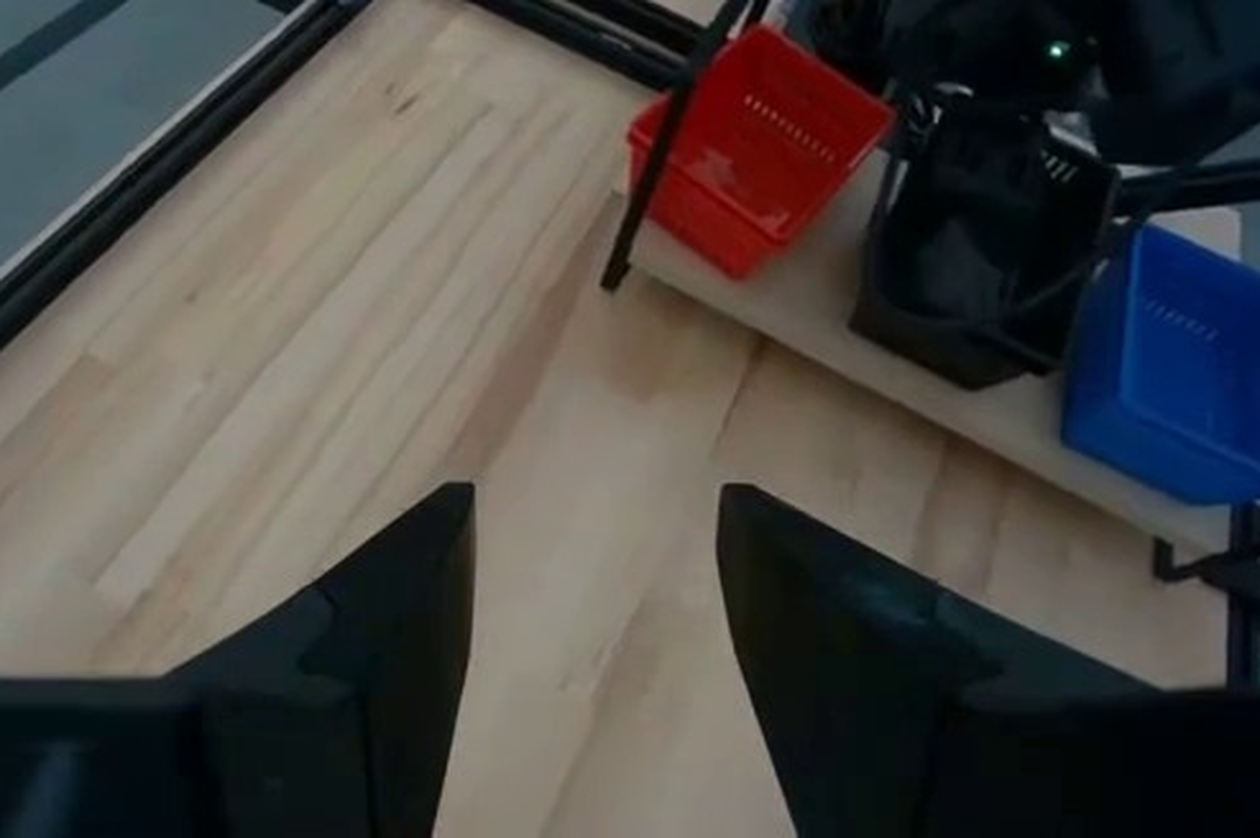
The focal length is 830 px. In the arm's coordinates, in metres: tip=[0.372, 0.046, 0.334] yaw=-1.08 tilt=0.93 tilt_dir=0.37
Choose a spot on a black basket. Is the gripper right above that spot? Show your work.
Black basket: pixel (980, 351)
Where the gripper would land: (440, 811)
Error right in the image: about 0.286 m
Error up in the image: about 0.230 m
Image right, in the arm's axes = (cos(yaw), sin(yaw)) = (cos(-1.08), sin(-1.08)) = (0.471, -0.882)
Image up, in the arm's axes = (-sin(yaw), cos(yaw)) = (0.882, 0.471)
Move = error right * image right + error up * image up = 0.286 * (0.471, -0.882) + 0.230 * (0.882, 0.471) = (0.338, -0.144) m
Goal = tip + move = (0.372, 0.046) + (0.338, -0.144) = (0.710, -0.098) m
Distance to move = sqrt(0.338^2 + (-0.144)^2) = 0.367 m
Lined up (within 0.02 m)? 0.367 >= 0.02, so no
